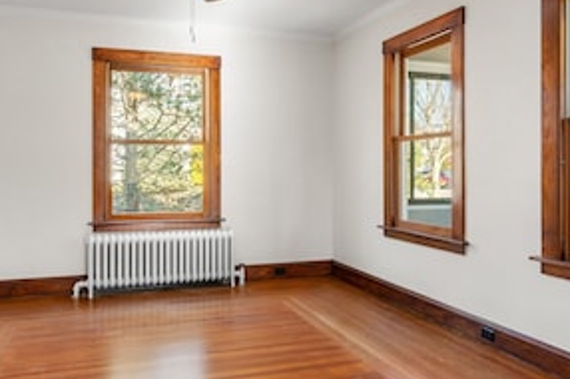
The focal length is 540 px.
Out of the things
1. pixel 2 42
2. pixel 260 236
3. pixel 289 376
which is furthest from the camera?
pixel 260 236

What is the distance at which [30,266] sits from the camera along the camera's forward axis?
507 centimetres

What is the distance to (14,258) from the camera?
5025mm

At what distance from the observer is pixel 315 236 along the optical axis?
6.14m

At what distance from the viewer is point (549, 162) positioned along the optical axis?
3.27m

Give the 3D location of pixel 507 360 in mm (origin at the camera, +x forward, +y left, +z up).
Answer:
(3476, -1395, -1073)

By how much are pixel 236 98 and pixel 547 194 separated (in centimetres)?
338

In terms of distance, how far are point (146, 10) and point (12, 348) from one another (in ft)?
10.3

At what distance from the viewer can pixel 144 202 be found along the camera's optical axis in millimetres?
5499

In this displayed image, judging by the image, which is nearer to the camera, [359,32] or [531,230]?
[531,230]

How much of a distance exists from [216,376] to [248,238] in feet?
8.95

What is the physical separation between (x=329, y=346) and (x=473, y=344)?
100 cm

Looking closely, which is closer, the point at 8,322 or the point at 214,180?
the point at 8,322

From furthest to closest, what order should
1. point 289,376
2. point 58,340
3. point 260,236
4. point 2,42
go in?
point 260,236
point 2,42
point 58,340
point 289,376

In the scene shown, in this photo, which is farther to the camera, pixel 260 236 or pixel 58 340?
pixel 260 236

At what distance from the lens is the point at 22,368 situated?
128 inches

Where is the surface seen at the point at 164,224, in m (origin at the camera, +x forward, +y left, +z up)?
(5.48, 1.25, -0.35)

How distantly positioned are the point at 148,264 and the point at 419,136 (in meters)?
2.82

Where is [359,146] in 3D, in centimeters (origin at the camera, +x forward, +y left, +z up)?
(565, -77, 45)

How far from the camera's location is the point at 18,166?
197 inches

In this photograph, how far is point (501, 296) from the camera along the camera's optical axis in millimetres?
3683

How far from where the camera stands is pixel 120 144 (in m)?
5.40

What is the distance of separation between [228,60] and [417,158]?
2.24m
